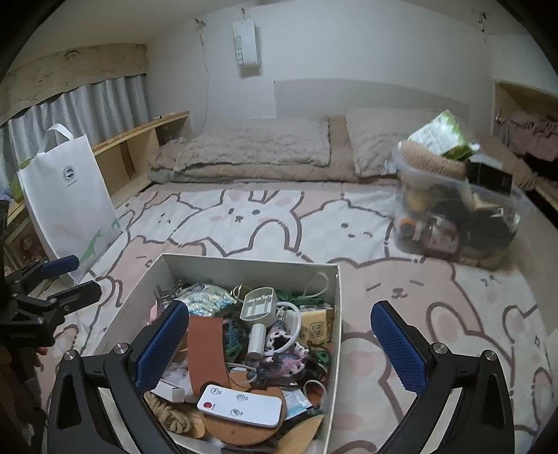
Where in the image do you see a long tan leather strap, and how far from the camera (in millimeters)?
(206, 353), 220 millimeters

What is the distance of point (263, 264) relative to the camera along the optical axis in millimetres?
311

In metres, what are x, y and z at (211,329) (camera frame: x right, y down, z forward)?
(-0.088, 0.112, 0.245)

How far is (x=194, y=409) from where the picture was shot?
0.19m

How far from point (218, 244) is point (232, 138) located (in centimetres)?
54.1

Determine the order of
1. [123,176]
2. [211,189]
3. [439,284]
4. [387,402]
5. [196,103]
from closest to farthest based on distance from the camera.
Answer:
[387,402] → [439,284] → [211,189] → [123,176] → [196,103]

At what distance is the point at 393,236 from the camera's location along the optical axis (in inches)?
19.39

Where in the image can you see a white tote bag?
(71, 199)

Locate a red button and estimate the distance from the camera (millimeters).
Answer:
[208,405], 163 millimeters

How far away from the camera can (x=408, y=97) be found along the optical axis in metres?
0.81

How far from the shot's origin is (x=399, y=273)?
0.40m

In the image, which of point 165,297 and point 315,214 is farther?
point 315,214

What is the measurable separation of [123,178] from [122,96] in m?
0.53

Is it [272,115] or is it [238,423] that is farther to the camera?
[272,115]

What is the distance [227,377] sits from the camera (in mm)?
203

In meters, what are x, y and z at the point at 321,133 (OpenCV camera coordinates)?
(0.176, -0.466, 0.852)

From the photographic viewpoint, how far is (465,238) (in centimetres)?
35.2

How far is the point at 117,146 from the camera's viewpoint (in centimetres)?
86.2

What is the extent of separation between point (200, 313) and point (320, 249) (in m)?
0.30

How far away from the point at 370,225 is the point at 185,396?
54.1 centimetres
